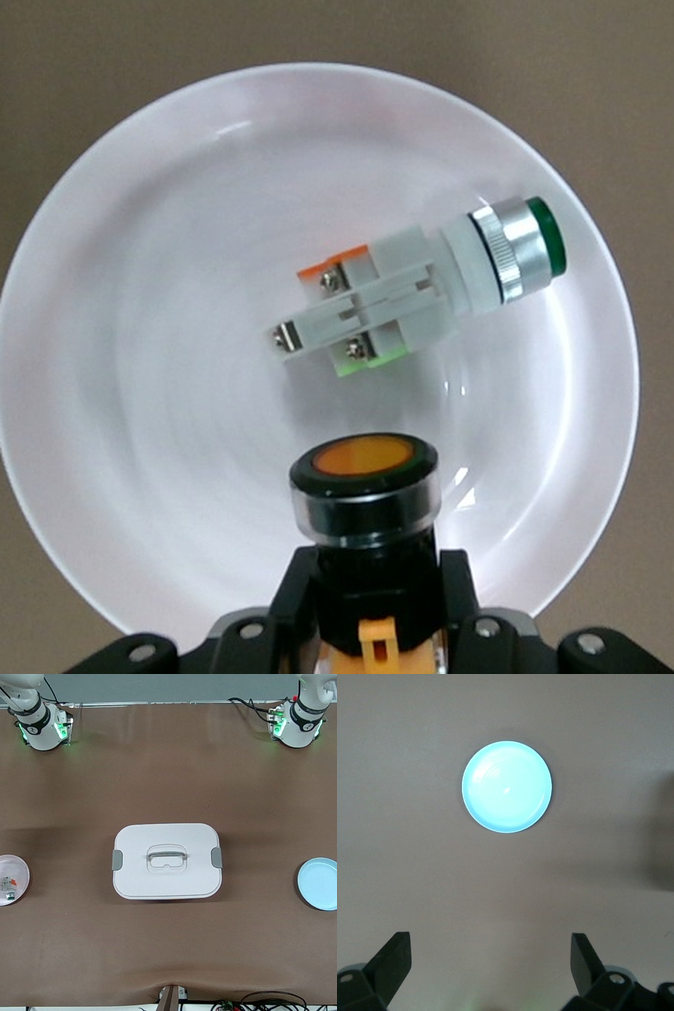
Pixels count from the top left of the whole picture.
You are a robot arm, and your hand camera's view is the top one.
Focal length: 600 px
Q1. From end to end, how long is the green button at pixel x=417, y=286 (mm)? Roughly is fine. Answer in a sentence.
A1. The longest side of the green button at pixel x=417, y=286 is approximately 80mm.

Q2. I'd like to know the width of the green button at pixel x=417, y=286. (Unit: mm) Roughly is fine. Answer in a sentence.
A2. To fit around the green button at pixel x=417, y=286, the fingers should spread 28mm.

Q3. Which is closest to the camera between the pale pink plate at pixel x=127, y=379 and the green button at pixel x=417, y=286? Answer in a sentence.
A3. Between the pale pink plate at pixel x=127, y=379 and the green button at pixel x=417, y=286, the lens is nearest to the green button.

